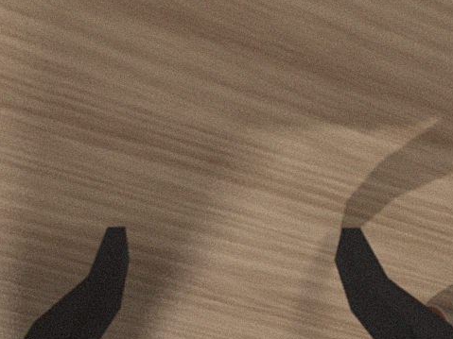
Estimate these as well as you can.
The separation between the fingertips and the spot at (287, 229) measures 0.9 inches.
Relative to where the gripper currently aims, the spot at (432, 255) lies 3.0 inches to the right and 0.5 inches down.
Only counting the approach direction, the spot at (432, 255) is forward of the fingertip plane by 0.3 inches.
